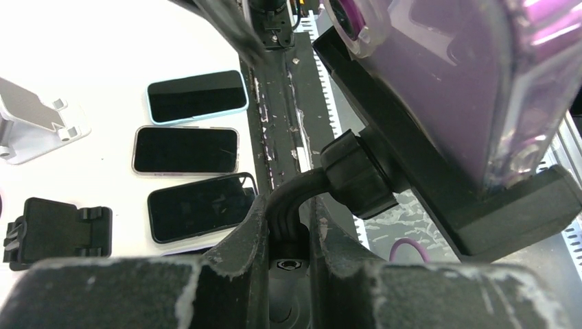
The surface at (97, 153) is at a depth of 42.8 centimeters.
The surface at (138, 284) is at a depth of 3.3 centimeters.
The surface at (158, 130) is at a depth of 44.0 centimeters.
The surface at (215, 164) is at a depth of 43.7 centimeters.
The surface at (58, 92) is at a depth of 44.6 centimeters.
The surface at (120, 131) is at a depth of 44.1 centimeters.
